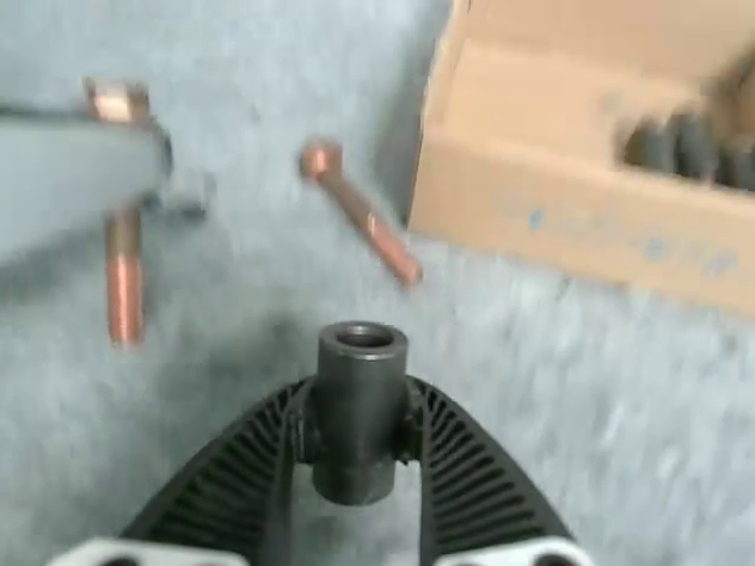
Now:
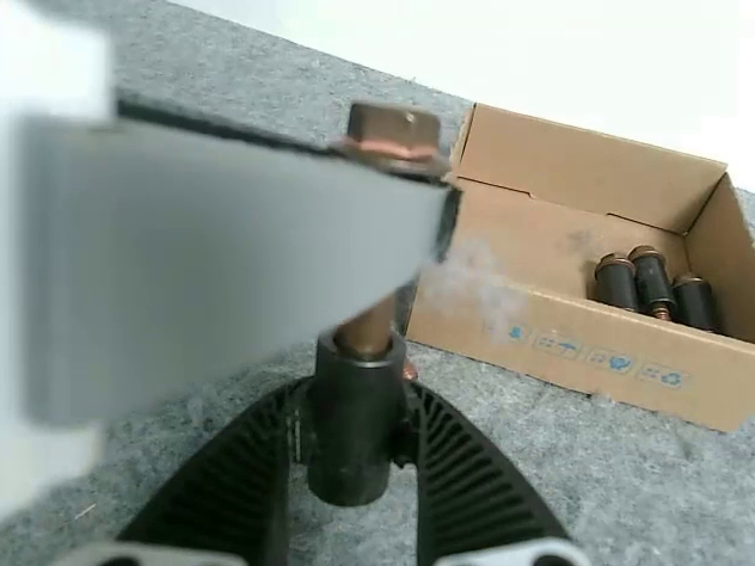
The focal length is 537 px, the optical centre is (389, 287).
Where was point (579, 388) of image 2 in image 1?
[611, 275]
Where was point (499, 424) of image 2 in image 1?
[518, 325]
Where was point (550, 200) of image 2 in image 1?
[575, 56]
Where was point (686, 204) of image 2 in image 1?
[737, 55]
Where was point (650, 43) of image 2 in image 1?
out of view
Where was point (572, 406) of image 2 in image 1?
[600, 300]
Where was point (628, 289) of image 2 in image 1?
[667, 158]
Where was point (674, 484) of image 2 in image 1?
[713, 383]
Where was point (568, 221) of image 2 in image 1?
[596, 82]
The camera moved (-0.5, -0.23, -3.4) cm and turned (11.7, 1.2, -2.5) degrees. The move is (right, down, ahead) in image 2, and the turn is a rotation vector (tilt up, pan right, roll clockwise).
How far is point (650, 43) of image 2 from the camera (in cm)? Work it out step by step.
In image 1: out of view, so can't triangulate
Depth ≈ 37.1 cm
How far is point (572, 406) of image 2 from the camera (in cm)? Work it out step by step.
In image 1: (600, 300)
Lens distortion: small
Without the rotation = (600, 300) rotated by (-11.7, -1.2, 2.5) degrees = (590, 421)
Disparity in x = 590 - 572 = 18 px
Pixels from centre = 590 - 389 = 201 px
Depth = (focal length · move right - pixels from centre · move ahead) / disparity = (537 · (-0.5) - 201 · (-3.4)) / 18 = (-268.5 - (-683.4)) / 18 = 414.9 / 18 = 23.0 cm
